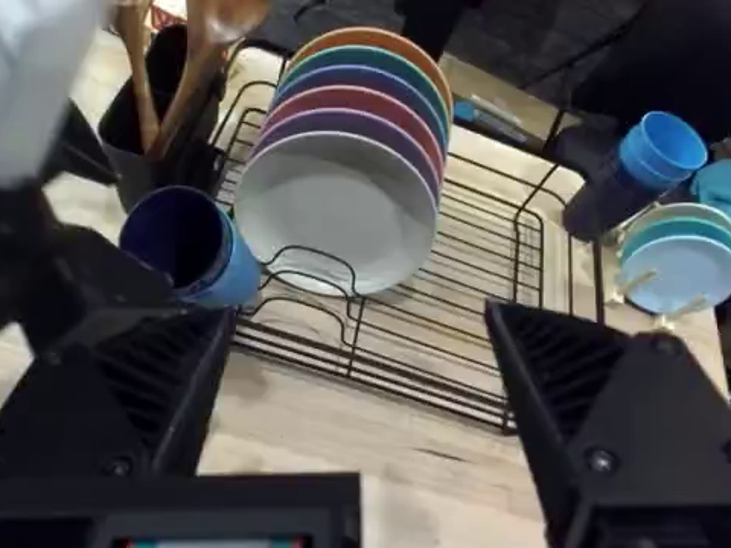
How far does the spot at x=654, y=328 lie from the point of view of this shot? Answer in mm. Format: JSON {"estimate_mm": 649}
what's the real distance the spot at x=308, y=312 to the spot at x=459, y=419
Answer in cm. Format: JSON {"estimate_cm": 17.1}
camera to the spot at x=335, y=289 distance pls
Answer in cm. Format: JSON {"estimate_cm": 52.5}
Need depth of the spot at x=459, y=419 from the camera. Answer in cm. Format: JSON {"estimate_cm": 52.0}
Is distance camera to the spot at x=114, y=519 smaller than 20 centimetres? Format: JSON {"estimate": true}
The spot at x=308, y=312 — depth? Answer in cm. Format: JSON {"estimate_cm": 52.3}
